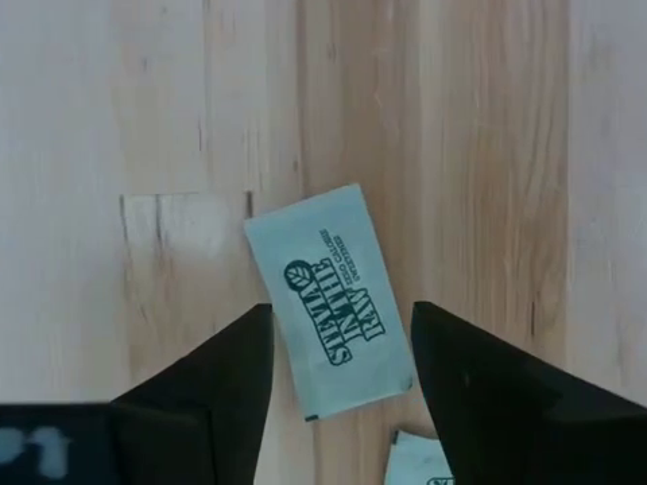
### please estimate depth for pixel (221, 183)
12.4 cm.

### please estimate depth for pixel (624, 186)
13.1 cm.

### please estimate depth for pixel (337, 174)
12.6 cm.

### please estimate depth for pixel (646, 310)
13.4 cm.

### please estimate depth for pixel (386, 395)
12.9 cm.

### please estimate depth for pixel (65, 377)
12.4 cm.

